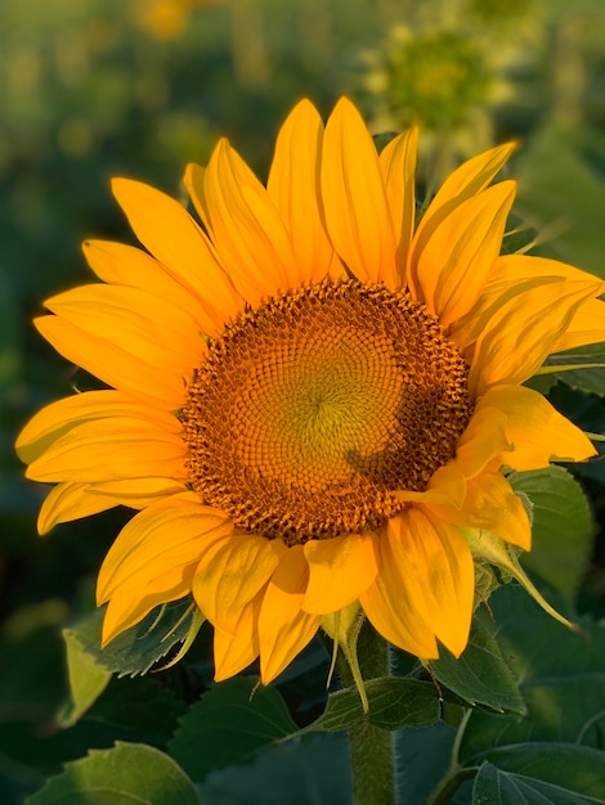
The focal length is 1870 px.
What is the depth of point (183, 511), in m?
0.635
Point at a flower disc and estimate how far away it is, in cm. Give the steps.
Location: (325, 410)
Endpoints: (191, 477), (453, 343)
Size in the image = sqrt((453 - 191)^2 + (477 - 343)^2) = 294 px
Real size: about 10.4 cm
Distance = focal length * real size / size in the image = 1870 * 10.4 / 294 = 66.1 cm
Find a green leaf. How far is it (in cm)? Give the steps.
Location: (556, 527)
Endpoints: (546, 470), (569, 597)
Size in the image = sqrt((569 - 546)^2 + (597 - 470)^2) = 129 px
Real size: about 4.7 cm
Distance = focal length * real size / size in the image = 1870 * 4.7 / 129 = 68.1 cm
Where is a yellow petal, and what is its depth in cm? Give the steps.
Location: (357, 199)
Endpoints: (337, 103), (375, 282)
Size in the image = sqrt((375 - 337)^2 + (282 - 103)^2) = 183 px
Real size: about 6.4 cm
Distance = focal length * real size / size in the image = 1870 * 6.4 / 183 = 65.4 cm
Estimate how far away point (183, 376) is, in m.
0.687
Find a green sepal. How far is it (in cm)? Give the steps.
Location: (510, 566)
Endpoints: (461, 529), (581, 630)
Size in the image = sqrt((581 - 461)^2 + (630 - 529)^2) = 157 px
Real size: about 4.9 cm
Distance = focal length * real size / size in the image = 1870 * 4.9 / 157 = 58.4 cm
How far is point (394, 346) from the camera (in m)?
0.670
